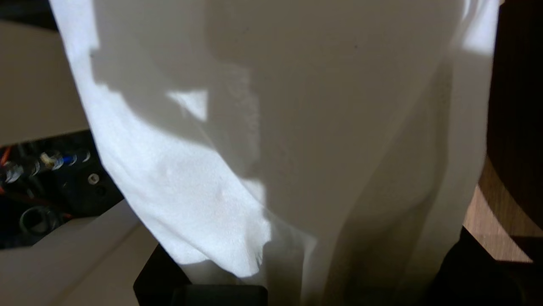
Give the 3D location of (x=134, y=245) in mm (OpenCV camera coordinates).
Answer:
(-85, 56, 166)

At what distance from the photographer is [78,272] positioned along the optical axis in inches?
5.41

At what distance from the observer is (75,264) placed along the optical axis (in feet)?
0.473

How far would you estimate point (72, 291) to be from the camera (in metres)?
0.127

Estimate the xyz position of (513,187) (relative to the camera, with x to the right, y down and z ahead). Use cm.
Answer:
(17.4, 2.5, 19.4)

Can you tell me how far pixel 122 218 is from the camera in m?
0.192

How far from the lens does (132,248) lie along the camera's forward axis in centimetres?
16.4

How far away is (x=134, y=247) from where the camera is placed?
16.5 cm

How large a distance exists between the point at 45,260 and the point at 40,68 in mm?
104

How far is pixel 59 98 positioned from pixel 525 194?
0.983ft

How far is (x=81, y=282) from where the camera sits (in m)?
0.132

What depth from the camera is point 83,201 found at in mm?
273

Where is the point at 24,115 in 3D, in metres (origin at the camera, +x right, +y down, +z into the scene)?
(-0.114, -0.017, 0.124)

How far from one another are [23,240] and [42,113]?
206 mm

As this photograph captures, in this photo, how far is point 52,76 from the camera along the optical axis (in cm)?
13.1

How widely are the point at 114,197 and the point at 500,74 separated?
1.112ft
